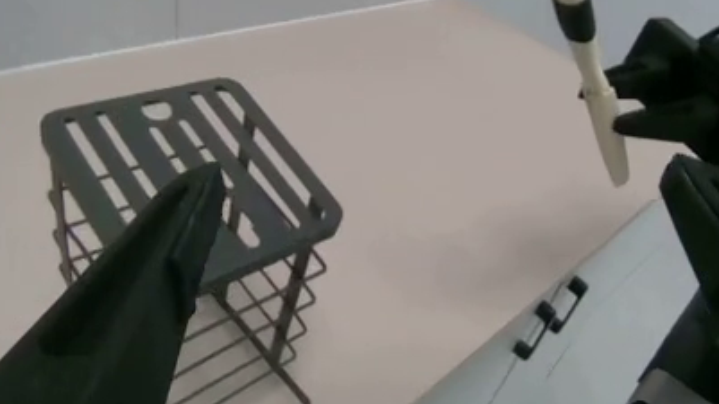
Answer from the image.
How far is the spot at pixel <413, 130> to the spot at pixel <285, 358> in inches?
16.1 inches
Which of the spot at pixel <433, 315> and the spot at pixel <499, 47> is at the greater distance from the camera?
the spot at pixel <499, 47>
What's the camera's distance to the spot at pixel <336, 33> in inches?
38.7 inches
